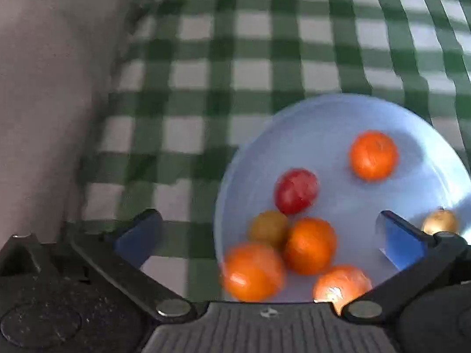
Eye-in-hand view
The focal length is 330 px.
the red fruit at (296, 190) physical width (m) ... 0.029
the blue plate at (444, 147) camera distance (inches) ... 9.2
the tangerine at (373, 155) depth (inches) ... 8.9
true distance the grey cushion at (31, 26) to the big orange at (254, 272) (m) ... 0.202
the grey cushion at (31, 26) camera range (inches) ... 6.1
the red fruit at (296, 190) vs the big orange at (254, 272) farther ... red fruit
